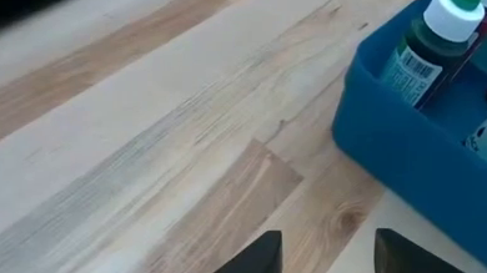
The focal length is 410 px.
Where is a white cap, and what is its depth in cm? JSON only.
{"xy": [455, 21], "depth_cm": 20.9}
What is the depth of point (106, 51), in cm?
25.8
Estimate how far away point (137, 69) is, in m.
0.258
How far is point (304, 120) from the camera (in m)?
0.273
